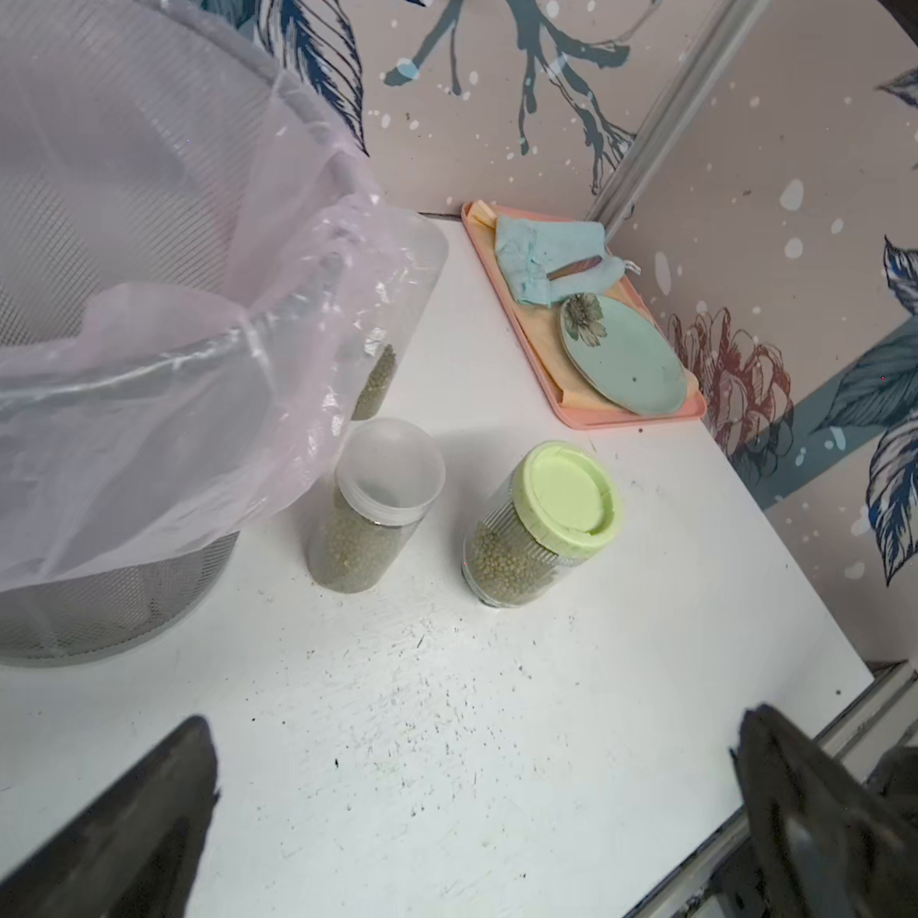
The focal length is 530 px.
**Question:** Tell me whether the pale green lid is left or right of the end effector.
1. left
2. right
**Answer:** 2.

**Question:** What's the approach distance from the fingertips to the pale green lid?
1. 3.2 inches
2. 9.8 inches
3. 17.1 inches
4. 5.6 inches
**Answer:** 2.

